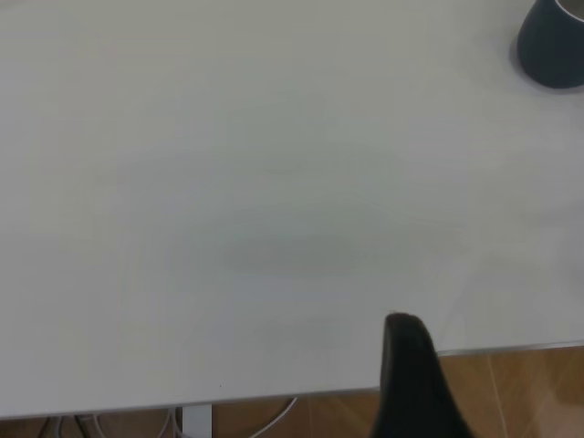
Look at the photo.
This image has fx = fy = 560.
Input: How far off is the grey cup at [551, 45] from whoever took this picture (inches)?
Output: about 20.5 inches
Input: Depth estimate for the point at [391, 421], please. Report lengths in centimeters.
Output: about 8.4 centimeters
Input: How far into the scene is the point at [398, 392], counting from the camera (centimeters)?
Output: about 9.2 centimeters
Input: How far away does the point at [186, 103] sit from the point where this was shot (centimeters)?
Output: about 55.8 centimeters
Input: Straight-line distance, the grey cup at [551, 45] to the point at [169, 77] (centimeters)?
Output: about 36.9 centimeters
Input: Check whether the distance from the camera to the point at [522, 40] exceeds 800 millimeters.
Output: no
